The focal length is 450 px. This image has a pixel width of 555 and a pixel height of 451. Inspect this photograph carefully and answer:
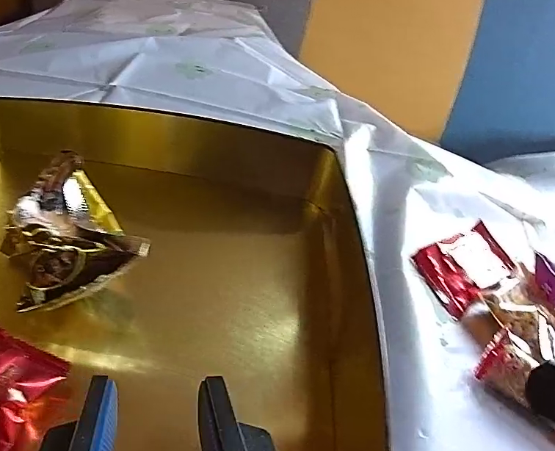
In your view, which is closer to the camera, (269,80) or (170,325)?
(170,325)

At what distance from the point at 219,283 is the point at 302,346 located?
6.3cm

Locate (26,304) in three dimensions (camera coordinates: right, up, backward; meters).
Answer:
(-0.130, -0.041, -0.206)

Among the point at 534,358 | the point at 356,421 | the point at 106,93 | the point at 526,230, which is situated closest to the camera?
the point at 356,421

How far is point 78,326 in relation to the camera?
0.721ft

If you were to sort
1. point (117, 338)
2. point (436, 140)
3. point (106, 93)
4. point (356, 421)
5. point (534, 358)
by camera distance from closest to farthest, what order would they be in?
point (356, 421) < point (117, 338) < point (534, 358) < point (106, 93) < point (436, 140)

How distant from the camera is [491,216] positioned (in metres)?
0.439

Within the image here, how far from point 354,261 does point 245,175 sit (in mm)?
125

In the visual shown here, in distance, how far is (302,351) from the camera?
24.9cm

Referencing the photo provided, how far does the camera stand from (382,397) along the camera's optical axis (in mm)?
179

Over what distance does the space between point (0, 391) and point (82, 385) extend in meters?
0.045

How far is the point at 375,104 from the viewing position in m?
1.014

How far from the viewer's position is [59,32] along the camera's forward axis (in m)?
0.536

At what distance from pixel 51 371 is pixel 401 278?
0.243 meters

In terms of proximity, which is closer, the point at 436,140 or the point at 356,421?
the point at 356,421

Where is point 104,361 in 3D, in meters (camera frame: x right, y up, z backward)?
(-0.086, -0.069, -0.210)

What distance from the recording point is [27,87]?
0.398 metres

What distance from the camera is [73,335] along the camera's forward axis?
0.704 feet

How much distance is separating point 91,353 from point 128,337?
2.2 centimetres

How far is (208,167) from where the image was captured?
1.110ft

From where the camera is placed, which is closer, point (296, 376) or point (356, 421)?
point (356, 421)

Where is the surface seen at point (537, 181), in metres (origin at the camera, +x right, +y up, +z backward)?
(0.622, 0.115, -0.932)

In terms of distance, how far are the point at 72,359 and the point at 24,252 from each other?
0.226 ft
